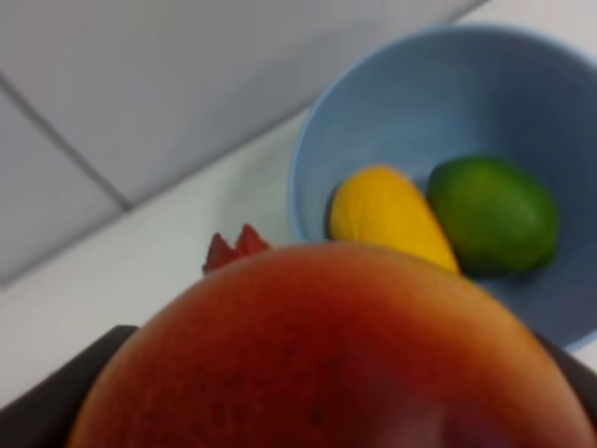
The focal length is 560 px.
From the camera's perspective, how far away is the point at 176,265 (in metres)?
0.385

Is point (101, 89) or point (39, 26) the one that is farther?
point (101, 89)

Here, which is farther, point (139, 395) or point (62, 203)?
point (62, 203)

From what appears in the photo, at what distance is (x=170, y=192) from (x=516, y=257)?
23.7 cm

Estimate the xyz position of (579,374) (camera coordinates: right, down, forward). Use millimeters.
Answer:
(48, 26, 100)

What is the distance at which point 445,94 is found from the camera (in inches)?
14.23

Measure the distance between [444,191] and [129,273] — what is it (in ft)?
0.705

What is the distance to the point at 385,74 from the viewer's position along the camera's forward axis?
34.7 centimetres

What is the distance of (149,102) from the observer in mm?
361

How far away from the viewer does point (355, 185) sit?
332mm

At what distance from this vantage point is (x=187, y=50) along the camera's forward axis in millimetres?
342

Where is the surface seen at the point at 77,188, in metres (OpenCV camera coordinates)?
(-0.156, -0.027, 0.393)

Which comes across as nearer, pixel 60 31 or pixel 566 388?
pixel 566 388

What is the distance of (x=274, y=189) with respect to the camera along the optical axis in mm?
401

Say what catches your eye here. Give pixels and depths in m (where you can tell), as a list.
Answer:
- bowl (448, 104): 0.367 m
- apple (336, 350)

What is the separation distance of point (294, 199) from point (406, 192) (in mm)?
64

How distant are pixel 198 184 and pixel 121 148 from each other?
0.187 ft

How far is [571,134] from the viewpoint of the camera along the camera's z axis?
32.4 centimetres
